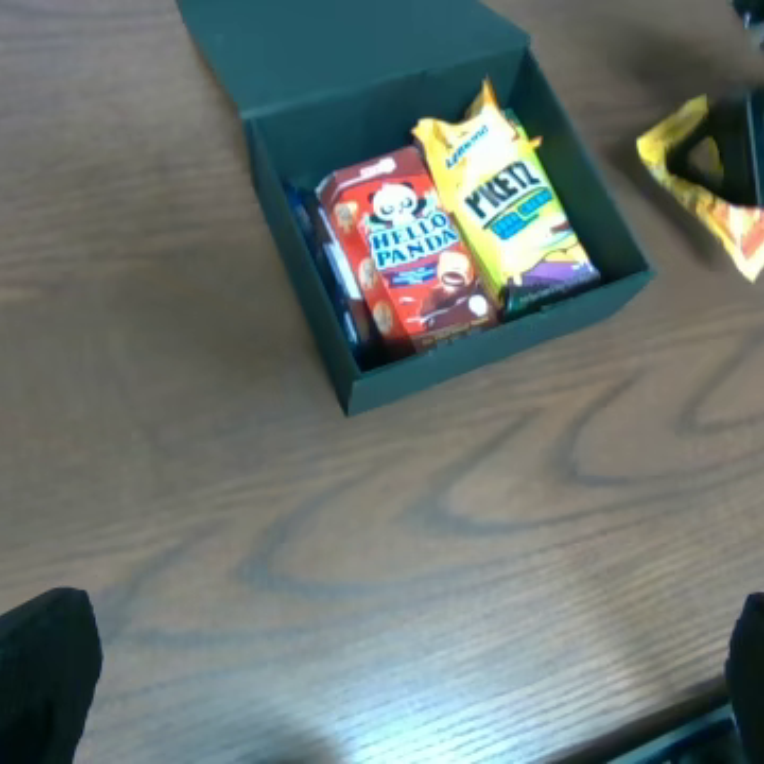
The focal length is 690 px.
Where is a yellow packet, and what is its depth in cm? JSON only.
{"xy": [495, 189], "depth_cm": 46.9}
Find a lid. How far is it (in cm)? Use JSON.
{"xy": [291, 51], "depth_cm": 45.1}
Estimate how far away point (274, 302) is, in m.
0.467
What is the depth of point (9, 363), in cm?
43.4
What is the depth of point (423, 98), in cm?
46.3
